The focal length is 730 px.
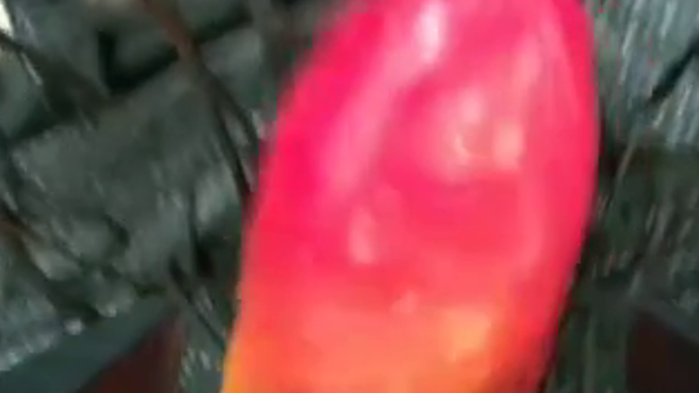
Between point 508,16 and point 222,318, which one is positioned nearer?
point 508,16

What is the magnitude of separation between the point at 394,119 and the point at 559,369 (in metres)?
0.080

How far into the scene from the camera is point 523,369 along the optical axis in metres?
0.129

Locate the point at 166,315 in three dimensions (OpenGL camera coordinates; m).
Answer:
(-0.025, -0.016, -0.099)

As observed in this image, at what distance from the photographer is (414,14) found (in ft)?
0.410

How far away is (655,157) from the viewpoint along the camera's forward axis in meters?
0.167

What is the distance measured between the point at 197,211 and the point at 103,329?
82mm

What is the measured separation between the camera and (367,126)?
124mm

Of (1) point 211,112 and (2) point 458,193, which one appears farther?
(1) point 211,112

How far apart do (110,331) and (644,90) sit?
13.1 cm

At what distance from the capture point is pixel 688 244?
0.166 metres

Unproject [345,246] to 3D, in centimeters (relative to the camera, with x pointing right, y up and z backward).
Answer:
(-0.1, -0.9, -12.5)

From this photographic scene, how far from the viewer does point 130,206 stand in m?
0.172

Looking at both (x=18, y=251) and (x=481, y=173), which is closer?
(x=481, y=173)

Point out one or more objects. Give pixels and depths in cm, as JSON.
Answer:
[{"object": "red-pink fruit", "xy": [412, 246], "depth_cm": 12.4}]

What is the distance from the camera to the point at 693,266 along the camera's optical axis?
0.166 m

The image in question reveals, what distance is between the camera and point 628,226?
168 mm
